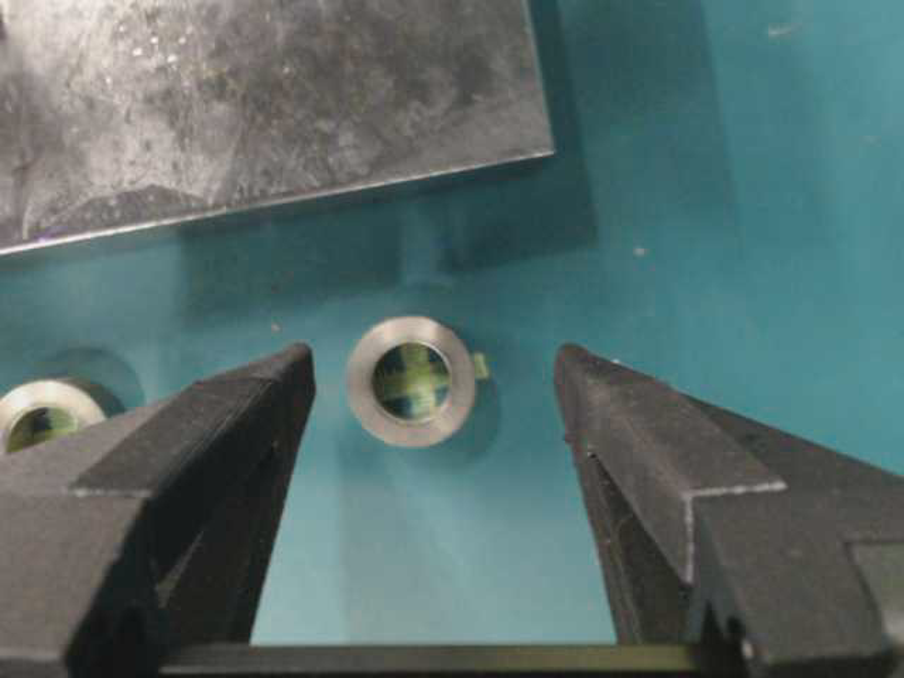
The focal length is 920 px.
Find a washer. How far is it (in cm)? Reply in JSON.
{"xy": [407, 379], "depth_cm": 18.4}
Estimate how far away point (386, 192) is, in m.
0.18
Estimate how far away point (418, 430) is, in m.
0.18
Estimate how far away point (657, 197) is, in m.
0.18
